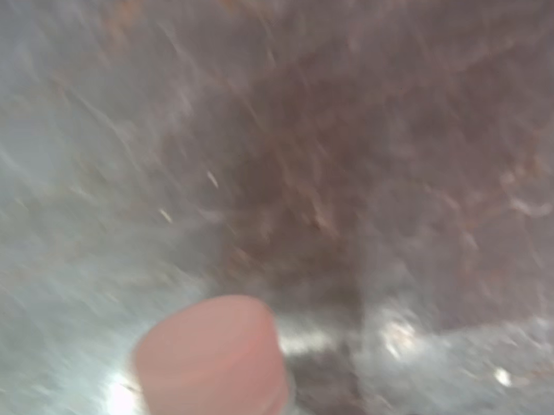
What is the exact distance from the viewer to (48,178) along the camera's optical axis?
108mm

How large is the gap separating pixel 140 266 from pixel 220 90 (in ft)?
0.19

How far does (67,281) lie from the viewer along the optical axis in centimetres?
11.3

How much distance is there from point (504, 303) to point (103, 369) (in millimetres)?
136

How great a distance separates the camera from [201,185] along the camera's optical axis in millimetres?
107

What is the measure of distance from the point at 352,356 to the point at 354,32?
0.302 ft

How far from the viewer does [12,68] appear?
0.336 ft

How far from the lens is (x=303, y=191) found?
10.6cm

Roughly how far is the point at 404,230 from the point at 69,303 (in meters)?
0.11

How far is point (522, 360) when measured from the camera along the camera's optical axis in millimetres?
113

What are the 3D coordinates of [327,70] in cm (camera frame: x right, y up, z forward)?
(1.4, 3.5, 10.0)

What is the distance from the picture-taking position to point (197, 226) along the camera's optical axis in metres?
0.11

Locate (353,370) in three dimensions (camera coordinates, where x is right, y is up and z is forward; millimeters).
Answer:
(26, -52, 116)

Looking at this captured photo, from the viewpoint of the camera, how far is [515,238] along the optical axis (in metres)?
0.11

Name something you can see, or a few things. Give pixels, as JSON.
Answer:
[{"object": "pink cap", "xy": [211, 369]}]
